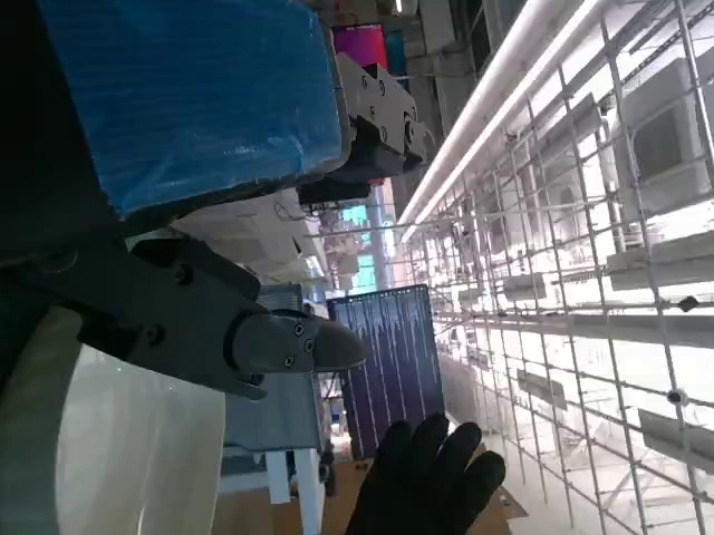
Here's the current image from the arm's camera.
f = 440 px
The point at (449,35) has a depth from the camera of 4.426 m.
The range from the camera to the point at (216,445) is 0.411 m.
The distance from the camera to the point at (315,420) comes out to 1.156 m.
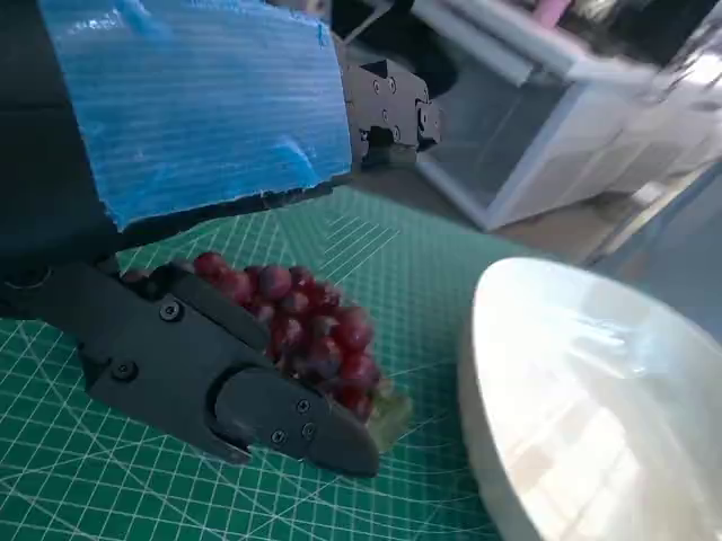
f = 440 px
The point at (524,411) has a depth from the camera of 0.294 m.
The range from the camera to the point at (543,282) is 0.335 m.
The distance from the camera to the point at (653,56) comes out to 1.605 m.
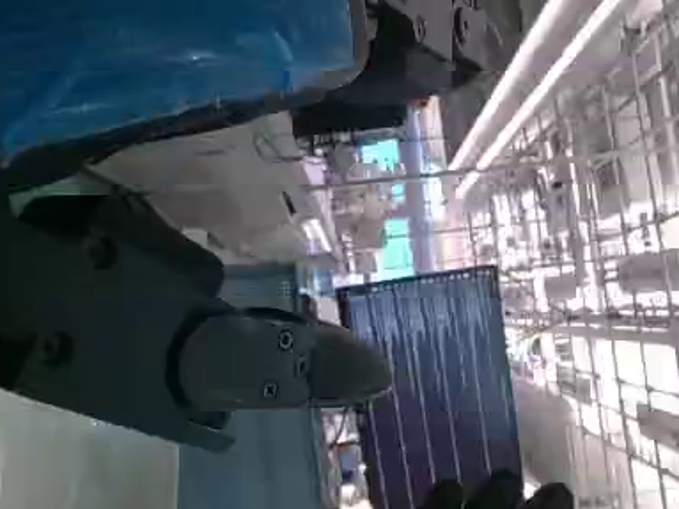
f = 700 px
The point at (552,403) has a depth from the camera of 5.594 m.
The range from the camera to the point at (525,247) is 5.455 m.
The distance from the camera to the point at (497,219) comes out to 5.407 m.
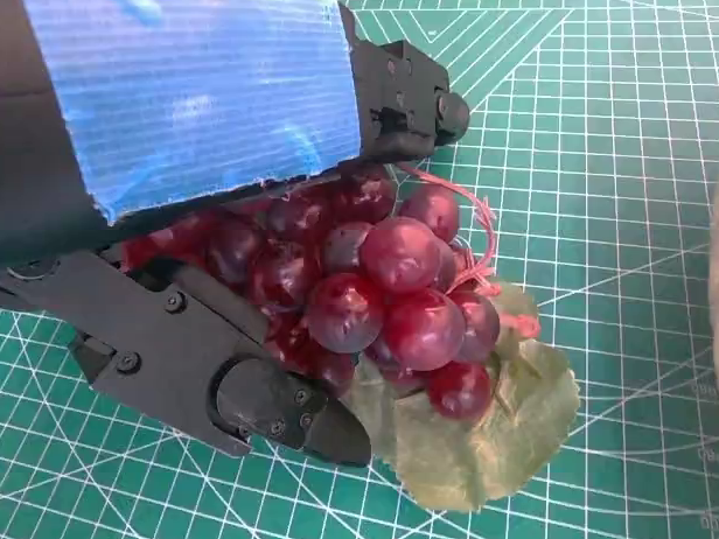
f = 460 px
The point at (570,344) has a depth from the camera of 0.137 m.
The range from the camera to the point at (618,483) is 0.117 m.
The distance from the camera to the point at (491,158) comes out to 0.177 m.
